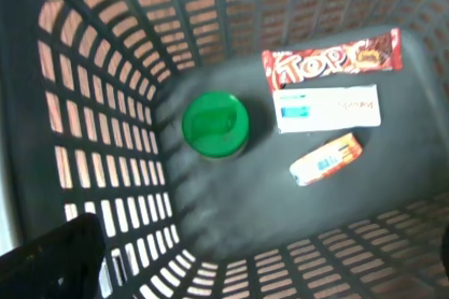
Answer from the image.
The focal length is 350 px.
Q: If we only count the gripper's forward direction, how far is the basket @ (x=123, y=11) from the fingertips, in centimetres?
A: about 22.3 centimetres
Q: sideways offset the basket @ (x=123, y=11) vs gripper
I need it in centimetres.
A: left by 12.3 centimetres
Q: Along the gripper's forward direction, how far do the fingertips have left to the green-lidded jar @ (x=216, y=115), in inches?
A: about 9.4 inches
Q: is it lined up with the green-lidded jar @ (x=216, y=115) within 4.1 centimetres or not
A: no
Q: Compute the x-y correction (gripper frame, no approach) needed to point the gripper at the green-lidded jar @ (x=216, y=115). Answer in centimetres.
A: left by 5.5 centimetres, down by 8.6 centimetres
